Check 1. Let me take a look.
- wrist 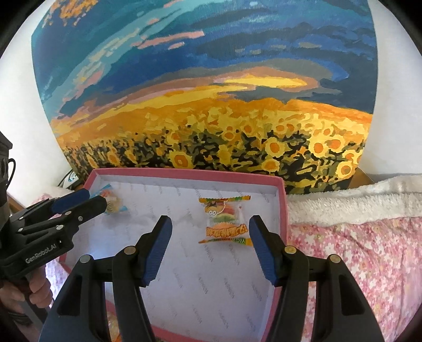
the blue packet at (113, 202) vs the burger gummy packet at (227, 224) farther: the blue packet
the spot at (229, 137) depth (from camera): 15 centimeters
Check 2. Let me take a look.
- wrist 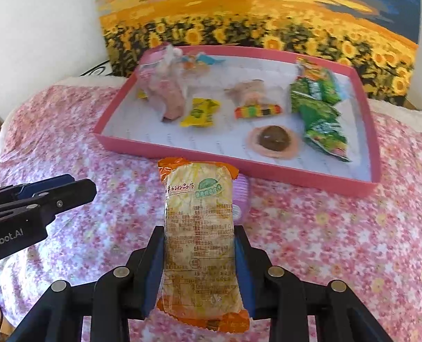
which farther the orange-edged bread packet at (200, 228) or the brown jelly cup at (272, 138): the brown jelly cup
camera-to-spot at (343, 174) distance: 17 centimeters
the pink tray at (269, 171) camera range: 16 centimeters
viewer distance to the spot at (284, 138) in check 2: 19 centimeters
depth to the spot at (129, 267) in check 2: 8 centimeters
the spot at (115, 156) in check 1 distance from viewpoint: 20 centimeters
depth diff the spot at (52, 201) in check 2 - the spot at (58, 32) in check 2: -16 centimeters
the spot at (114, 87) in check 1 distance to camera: 13 centimeters
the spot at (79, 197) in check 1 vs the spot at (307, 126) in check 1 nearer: the spot at (307, 126) in check 1
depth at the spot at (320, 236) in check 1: 13 centimeters
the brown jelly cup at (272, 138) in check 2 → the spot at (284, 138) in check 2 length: 1 centimeter
